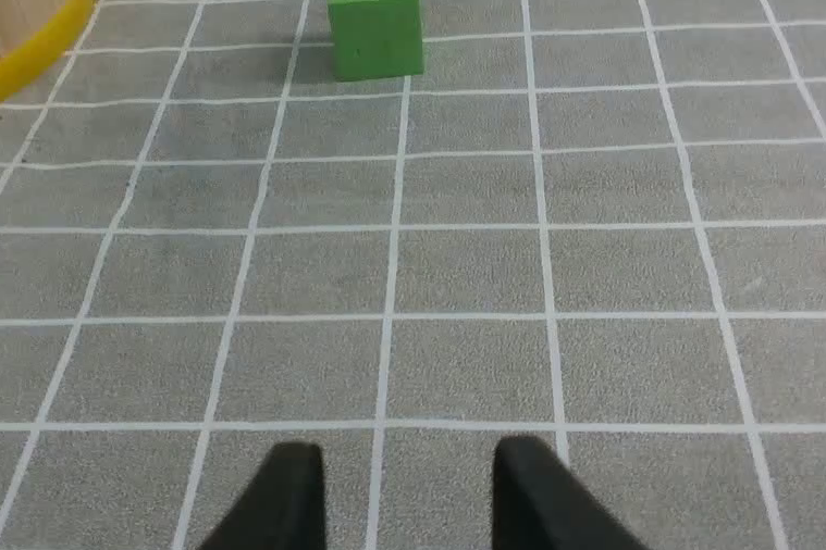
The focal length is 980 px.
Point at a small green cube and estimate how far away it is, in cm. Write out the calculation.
Position in the image: (377, 16)
Edges: (330, 23), (420, 14)
Apparent span = √((420 - 330)² + (23 - 14)²) = 90 px
Real span ≈ 3.4 cm
Depth = focal length × real span / apparent span = 980 × 3.4 / 90 = 37.0 cm
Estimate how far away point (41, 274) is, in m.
0.322
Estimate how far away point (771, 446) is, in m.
0.251
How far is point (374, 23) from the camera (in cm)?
37.4
